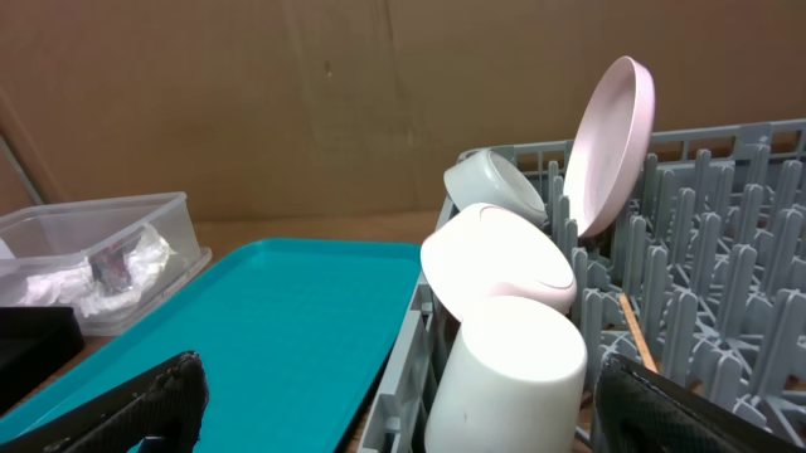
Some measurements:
the cup @ (511, 370) left or right of hand = right
forward reach from the gripper tips to the cup @ (511, 370) (millimetres) = 55
